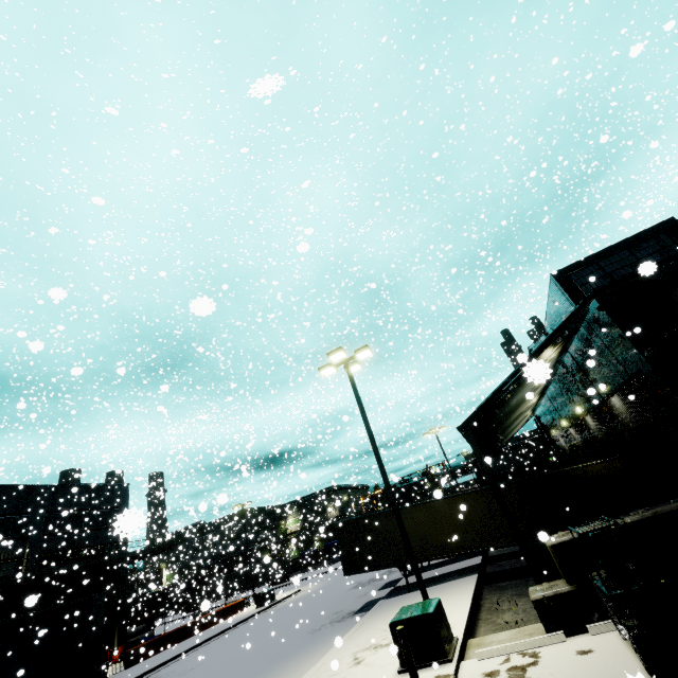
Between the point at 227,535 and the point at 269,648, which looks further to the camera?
the point at 227,535

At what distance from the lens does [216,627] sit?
28.8 metres

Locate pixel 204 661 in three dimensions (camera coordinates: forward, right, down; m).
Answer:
(19.19, -7.59, 18.26)

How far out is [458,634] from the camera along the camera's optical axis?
1016 centimetres

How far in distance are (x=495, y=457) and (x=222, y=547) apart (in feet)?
208

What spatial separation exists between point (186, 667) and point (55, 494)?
2175 cm

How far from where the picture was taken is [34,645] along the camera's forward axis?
20.3m

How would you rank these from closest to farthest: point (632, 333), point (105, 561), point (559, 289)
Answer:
point (632, 333) → point (559, 289) → point (105, 561)

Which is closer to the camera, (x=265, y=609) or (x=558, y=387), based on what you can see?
(x=558, y=387)

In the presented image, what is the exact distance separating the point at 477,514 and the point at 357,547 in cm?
693

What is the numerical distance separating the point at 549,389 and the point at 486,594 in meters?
13.6

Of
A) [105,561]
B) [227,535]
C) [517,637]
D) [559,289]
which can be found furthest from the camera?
[227,535]

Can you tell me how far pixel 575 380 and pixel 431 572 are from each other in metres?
14.3

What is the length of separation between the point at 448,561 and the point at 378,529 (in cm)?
729

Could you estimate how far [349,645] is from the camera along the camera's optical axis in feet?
41.0

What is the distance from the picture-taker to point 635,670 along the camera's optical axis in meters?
6.24

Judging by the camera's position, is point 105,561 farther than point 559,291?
Yes

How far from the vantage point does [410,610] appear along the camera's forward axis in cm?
980

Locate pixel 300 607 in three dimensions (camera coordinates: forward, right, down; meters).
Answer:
(26.44, -3.02, 20.94)

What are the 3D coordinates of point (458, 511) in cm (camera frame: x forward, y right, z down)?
(1798, 632, 913)

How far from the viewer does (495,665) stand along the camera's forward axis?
315 inches

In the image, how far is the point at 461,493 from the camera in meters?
18.2

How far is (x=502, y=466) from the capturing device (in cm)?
7181
